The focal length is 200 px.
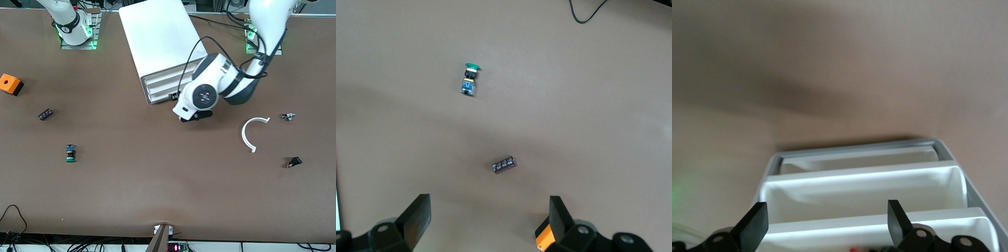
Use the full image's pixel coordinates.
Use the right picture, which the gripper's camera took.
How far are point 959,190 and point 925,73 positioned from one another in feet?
0.518

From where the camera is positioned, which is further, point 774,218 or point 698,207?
point 698,207

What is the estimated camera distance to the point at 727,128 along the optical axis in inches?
13.07

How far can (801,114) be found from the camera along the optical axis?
0.316m

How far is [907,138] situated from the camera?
34.2 cm

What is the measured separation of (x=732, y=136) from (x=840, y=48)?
231 mm

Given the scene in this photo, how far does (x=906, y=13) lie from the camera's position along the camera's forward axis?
236 mm

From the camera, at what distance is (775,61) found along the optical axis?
270 millimetres

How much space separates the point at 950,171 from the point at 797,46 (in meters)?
0.252

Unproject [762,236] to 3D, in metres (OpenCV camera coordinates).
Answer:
(-0.055, 0.075, 0.141)

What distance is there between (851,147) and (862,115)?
6.1cm

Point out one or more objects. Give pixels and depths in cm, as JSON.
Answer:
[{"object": "drawer", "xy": [871, 230], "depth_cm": 21.2}]

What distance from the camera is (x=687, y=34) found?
25.0 centimetres

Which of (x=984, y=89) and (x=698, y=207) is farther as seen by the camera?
(x=698, y=207)

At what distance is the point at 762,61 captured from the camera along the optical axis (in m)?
0.270

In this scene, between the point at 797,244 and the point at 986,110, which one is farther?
the point at 986,110

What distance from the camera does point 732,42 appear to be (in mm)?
255

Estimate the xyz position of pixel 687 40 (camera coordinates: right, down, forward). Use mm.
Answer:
(-194, -111, 255)
